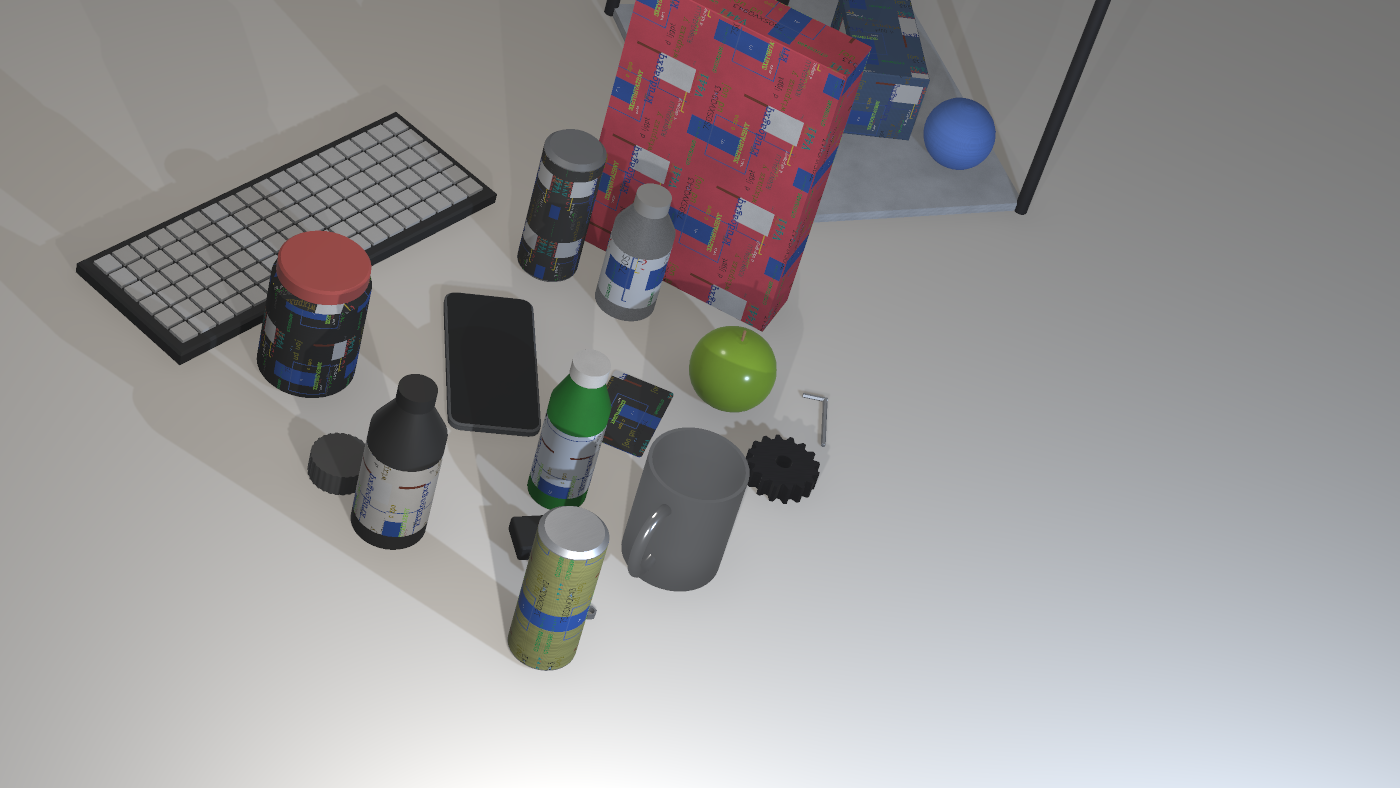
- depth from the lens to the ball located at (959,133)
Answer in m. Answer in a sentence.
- The distance between the lens and the ball located at (959,133) is 2.75 m.
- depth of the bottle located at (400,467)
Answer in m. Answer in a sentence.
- The distance between the lens and the bottle located at (400,467) is 2.25 m.
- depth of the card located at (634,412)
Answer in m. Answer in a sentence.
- The distance between the lens and the card located at (634,412) is 2.48 m.
